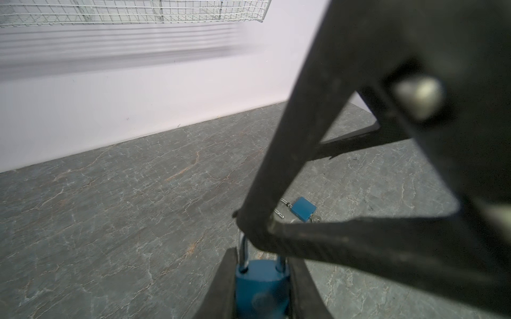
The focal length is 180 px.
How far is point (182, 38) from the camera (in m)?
0.47
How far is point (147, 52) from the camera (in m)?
0.45
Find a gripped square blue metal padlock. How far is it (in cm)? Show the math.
Position in the image: (261, 276)
Edges: (235, 275), (289, 275)
Size in pixels = 289 - 235 = 54 px
Real size ~ 2.2 cm
Depth = focal length * real size / size in pixels = 180 * 2.2 / 54 = 7.3 cm
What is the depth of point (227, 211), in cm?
34.7
